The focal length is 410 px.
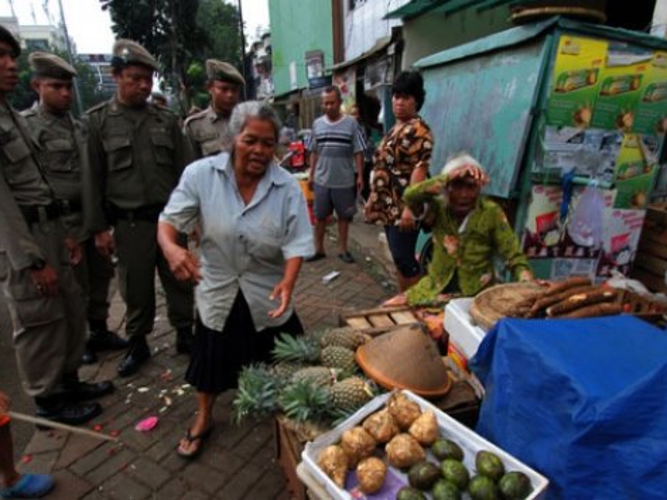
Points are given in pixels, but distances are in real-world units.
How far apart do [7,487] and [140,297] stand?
1480 mm

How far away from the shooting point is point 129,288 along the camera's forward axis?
11.6 ft

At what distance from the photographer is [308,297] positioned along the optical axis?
505 cm

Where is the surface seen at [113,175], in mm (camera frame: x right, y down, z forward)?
(-1711, -582, 3335)

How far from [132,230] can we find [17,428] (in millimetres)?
1617

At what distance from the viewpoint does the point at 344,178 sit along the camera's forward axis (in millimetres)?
5730

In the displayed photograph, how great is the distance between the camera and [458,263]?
10.2 feet

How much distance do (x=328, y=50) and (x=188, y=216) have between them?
1405 centimetres

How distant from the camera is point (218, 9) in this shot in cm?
4772

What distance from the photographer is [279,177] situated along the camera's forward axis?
237 centimetres

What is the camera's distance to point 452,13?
23.0 ft

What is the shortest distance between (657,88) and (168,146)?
13.9ft

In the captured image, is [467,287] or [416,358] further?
[467,287]

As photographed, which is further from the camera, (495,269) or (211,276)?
(495,269)

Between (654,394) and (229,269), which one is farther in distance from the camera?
(229,269)

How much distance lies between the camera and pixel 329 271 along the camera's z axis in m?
5.83

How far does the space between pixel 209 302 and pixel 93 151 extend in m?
1.74

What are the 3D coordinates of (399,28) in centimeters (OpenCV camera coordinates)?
(126, -418, 764)

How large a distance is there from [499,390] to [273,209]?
4.84ft

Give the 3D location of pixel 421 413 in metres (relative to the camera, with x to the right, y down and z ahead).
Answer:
(0.39, 0.72, 1.78)

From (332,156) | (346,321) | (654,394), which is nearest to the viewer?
(654,394)

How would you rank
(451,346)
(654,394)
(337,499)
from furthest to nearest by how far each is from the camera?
(451,346) → (337,499) → (654,394)

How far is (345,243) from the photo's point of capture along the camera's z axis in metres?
6.22
